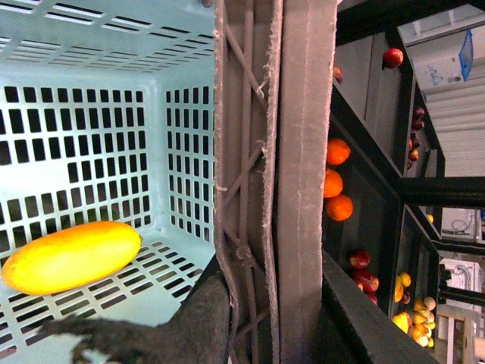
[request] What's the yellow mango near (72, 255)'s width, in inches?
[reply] 2.2 inches
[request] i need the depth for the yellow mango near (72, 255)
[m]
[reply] 0.282 meters
